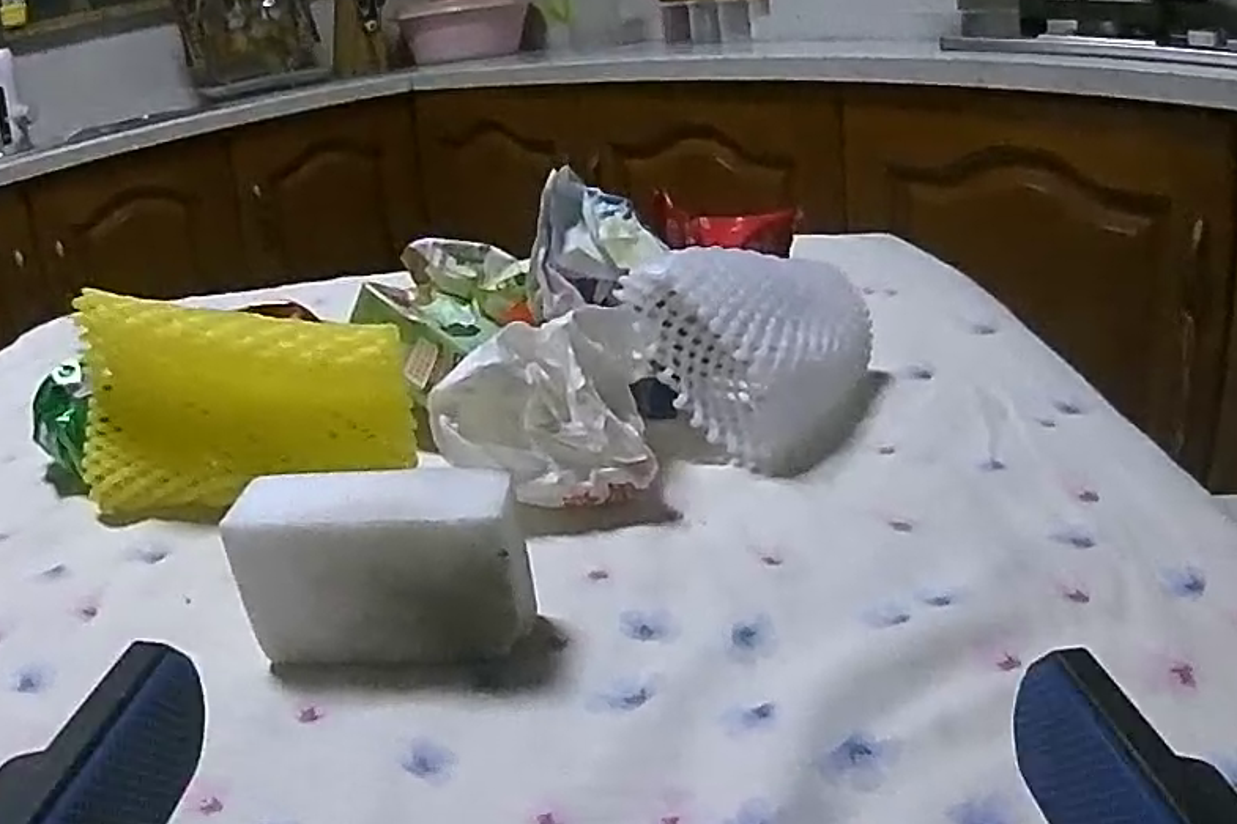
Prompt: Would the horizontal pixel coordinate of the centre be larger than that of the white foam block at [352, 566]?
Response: yes

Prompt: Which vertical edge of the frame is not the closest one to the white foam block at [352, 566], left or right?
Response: right

